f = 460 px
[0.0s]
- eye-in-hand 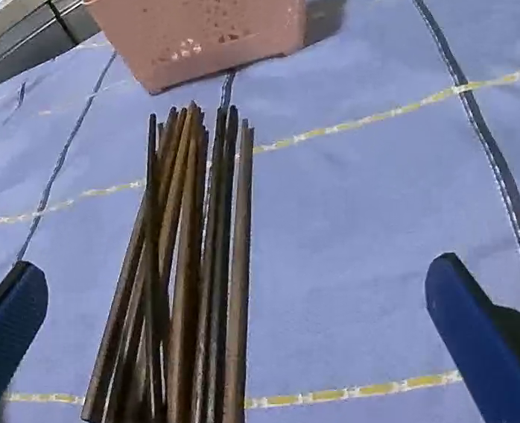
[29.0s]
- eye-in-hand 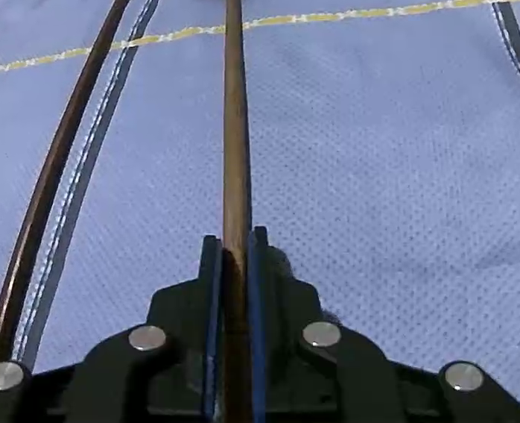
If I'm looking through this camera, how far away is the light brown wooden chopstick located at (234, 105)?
Around 15.9 centimeters.
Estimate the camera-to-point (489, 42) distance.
Estimated at 14.4 centimeters.
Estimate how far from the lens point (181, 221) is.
Roughly 14.3 centimeters.
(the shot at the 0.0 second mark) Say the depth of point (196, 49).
Point (196, 49) sits about 34.7 centimeters away.
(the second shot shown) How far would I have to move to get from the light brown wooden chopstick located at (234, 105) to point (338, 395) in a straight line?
That's roughly 11.3 centimeters.
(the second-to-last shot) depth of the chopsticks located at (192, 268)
Close to 25.0 centimeters.
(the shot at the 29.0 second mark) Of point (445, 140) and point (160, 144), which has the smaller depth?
It looks like point (445, 140) is nearer.
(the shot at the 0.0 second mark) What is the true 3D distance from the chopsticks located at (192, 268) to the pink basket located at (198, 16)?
19.2 centimeters
